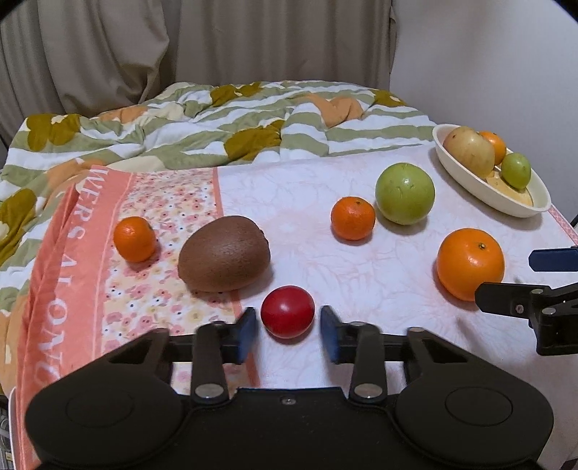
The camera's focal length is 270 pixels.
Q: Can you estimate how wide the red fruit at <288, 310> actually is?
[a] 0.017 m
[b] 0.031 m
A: [b] 0.031 m
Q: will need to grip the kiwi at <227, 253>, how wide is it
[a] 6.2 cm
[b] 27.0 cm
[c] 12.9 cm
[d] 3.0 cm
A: [a] 6.2 cm
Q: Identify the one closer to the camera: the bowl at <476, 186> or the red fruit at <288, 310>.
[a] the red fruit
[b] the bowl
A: [a] the red fruit
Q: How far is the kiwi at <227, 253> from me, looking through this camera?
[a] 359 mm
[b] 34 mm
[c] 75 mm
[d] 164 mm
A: [d] 164 mm
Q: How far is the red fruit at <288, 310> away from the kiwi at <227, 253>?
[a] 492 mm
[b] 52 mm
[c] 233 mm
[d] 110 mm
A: [b] 52 mm
